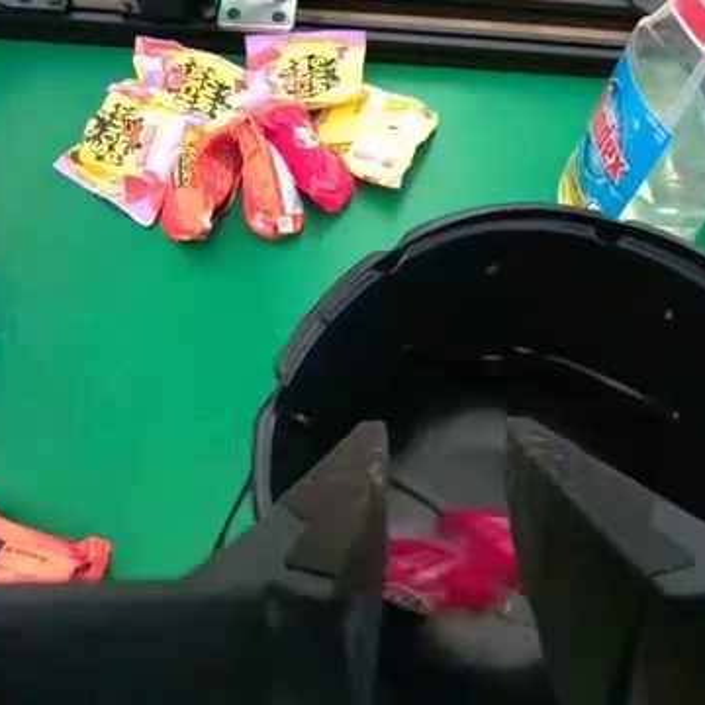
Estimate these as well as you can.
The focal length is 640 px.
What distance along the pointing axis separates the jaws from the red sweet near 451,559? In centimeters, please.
12.3
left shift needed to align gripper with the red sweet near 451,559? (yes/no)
No.
